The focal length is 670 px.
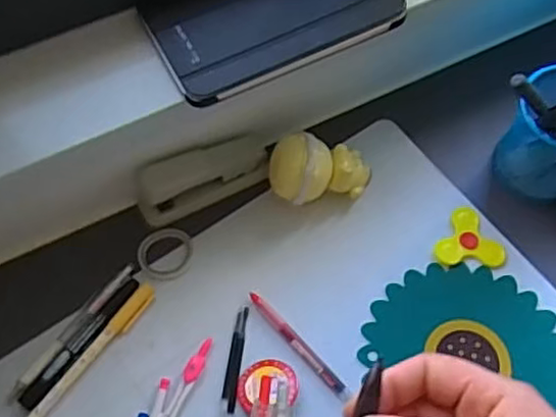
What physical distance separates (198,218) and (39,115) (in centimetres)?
17.3

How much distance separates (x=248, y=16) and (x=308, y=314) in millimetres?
253

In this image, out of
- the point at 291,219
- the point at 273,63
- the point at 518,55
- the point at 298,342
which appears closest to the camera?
the point at 273,63

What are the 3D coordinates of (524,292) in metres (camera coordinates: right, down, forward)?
(0.214, 0.072, 0.586)

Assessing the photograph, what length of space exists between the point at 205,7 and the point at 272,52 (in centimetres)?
7.3

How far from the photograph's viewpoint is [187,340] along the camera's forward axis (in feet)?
1.839

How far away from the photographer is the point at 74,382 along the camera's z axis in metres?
0.543

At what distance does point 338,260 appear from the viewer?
23.73 inches

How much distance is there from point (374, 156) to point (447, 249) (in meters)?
0.111

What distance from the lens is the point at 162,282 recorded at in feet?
1.908

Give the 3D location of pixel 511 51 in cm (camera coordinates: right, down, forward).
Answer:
(28.3, -19.0, 80.9)

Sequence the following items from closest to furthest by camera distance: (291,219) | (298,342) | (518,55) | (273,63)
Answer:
(273,63), (298,342), (291,219), (518,55)

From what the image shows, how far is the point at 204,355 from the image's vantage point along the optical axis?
55.6cm

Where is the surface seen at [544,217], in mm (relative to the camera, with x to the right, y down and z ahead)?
(251, 8, 637)

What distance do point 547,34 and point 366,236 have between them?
14.51 inches

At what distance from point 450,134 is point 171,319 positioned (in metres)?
0.473

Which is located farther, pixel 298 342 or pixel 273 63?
pixel 298 342

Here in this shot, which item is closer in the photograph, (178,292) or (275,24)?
(275,24)

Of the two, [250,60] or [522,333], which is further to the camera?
[522,333]

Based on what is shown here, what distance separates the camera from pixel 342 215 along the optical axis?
0.620m

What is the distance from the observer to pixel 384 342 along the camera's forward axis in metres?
0.569

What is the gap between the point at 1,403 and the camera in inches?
21.12

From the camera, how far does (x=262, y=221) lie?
615mm
